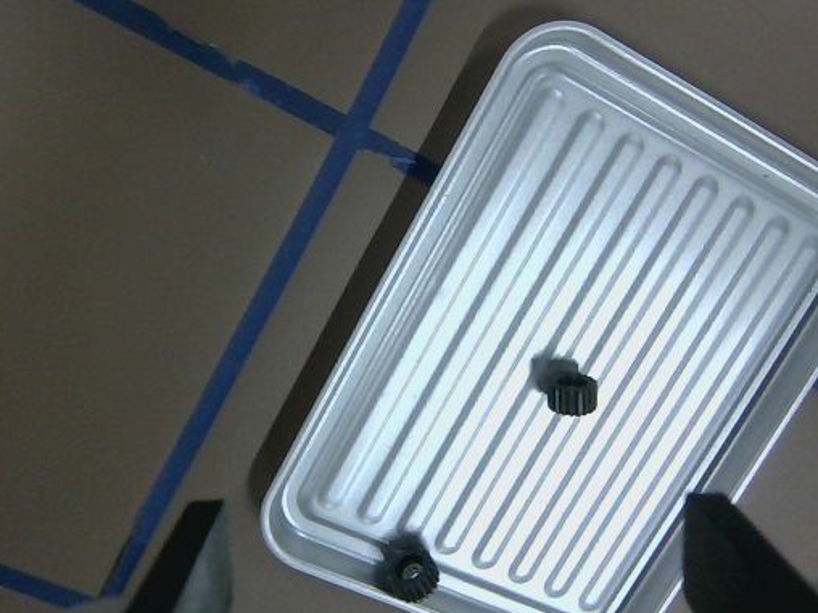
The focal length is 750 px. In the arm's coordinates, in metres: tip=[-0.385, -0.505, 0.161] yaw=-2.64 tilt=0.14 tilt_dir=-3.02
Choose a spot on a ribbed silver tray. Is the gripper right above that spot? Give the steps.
Ribbed silver tray: at (612, 224)
Spot straight below the gripper: (374, 320)
Gap right in the picture ≈ 0.104 m
Gap up in the picture ≈ 0.036 m
Picture right, in the arm's axes = (cos(yaw), sin(yaw)) = (cos(-2.64), sin(-2.64)) = (-0.877, -0.481)
Picture up, in the arm's axes = (-sin(yaw), cos(yaw)) = (0.481, -0.877)
Move = gap right × picture right + gap up × picture up = 0.104 × (-0.877, -0.481) + 0.036 × (0.481, -0.877) = (-0.074, -0.082) m
New position = tip + move = (-0.385, -0.505) + (-0.074, -0.082) = (-0.459, -0.587) m
Distance to move = √((-0.074)² + (-0.082)²) = 0.110 m
Lined up (within 0.02 m)? 0.110 ≥ 0.02, so no
